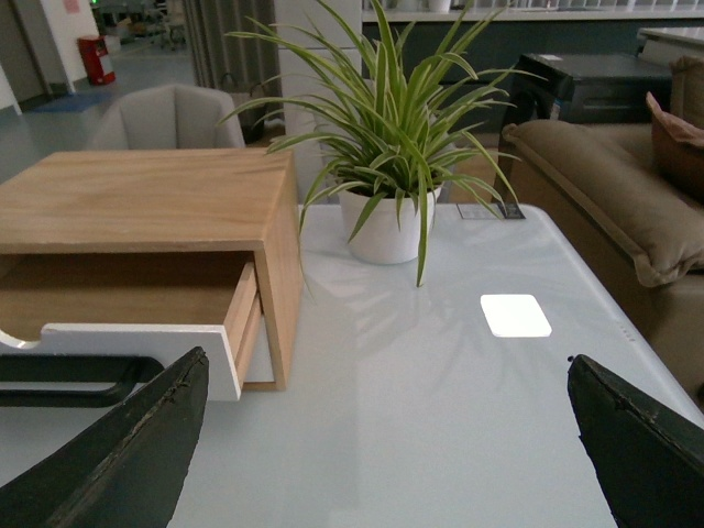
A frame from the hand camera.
What's the camera depth reading for pixel (88, 193)? Measure in cm. Round it. Number only.
50
What's the range from the camera to pixel (604, 248)? Measure in cm. Round it. Number only.
114
Along the viewing direction, how far away is pixel (151, 431)? Measure in cm. Round it. Number only.
7
what depth is the sofa located at (616, 210) at
Measure in cm. Round it. Number only.
111
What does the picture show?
Two dark gripper fingers reach over a pale tabletop holding a wooden box with an open drawer and a potted plant with long striped leaves, with brown cushioned seating and a grey chair nearby.
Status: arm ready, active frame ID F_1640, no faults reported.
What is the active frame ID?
F_1640
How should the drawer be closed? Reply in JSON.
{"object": "drawer", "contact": "front panel or handle", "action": "push gently straight into the wooden box", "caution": "avoid tilting the drawer or shoving the box"}
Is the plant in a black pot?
No, the pot is white.
